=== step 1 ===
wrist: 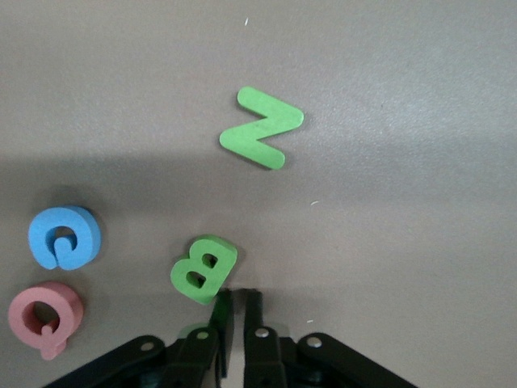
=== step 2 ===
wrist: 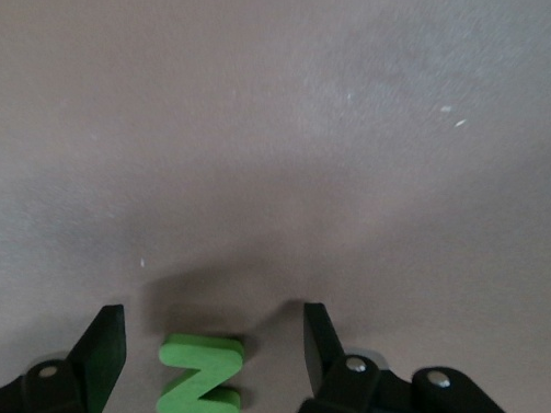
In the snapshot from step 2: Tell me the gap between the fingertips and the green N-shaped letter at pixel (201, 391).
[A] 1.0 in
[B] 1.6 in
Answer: [A]
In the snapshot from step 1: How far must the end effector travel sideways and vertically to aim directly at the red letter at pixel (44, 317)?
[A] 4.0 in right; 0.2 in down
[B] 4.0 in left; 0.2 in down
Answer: [B]
